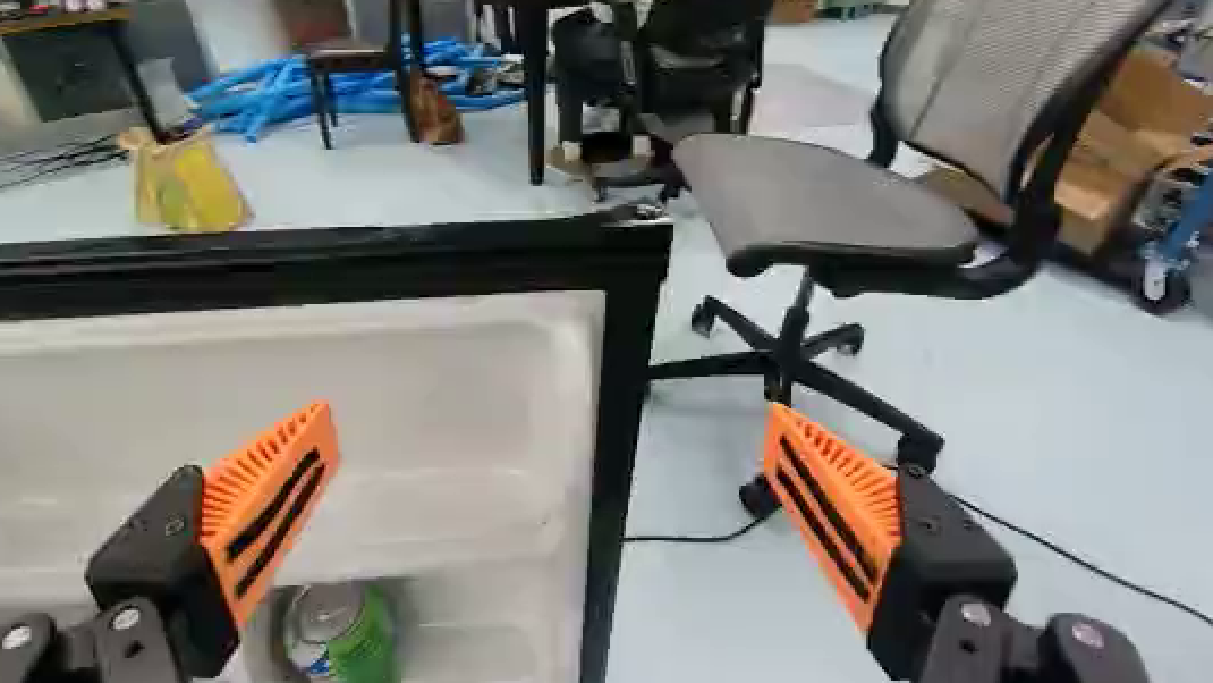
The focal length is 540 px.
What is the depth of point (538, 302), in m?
0.275
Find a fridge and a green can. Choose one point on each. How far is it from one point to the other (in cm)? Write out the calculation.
Fridge: at (1, 395), depth ≈ 28.3 cm
Green can: at (338, 634), depth ≈ 35.7 cm
Gap in the image plane ≈ 22.9 cm
Depth gap = 35.7 − 28.3 = 7.4 cm
Straight-line distance = √(gap in the image plane² + depth gap²) = √(22.9² + 7.4²) = 24.1 cm
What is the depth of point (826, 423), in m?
1.237
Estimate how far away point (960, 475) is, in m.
1.112
